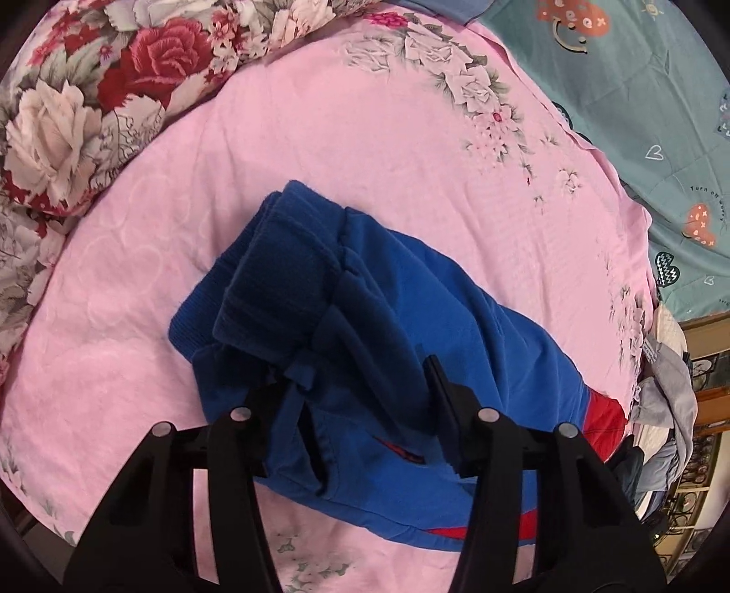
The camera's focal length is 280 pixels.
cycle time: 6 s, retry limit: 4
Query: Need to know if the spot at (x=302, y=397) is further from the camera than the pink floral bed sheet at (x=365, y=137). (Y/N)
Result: N
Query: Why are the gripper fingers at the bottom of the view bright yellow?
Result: They aren't yellow; the gripper fingers are black.
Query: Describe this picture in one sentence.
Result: Black gripper fingers reach over a crumpled blue garment with red parts on a pink floral sheet, with more patterned fabric and some piled clothes around the edges.
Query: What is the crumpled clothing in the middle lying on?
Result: A pink floral sheet
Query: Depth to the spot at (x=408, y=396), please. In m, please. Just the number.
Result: 0.105
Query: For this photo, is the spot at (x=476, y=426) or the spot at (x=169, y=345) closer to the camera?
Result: spot at (x=476, y=426)
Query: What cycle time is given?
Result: The cycle time is 6 s.
